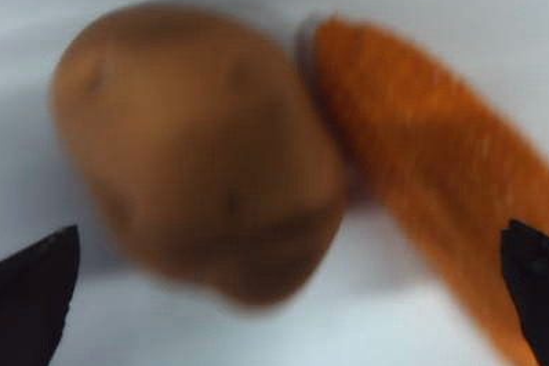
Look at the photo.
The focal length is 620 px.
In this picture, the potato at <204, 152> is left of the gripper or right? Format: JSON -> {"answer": "left"}
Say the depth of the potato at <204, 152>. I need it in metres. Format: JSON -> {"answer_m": 0.151}
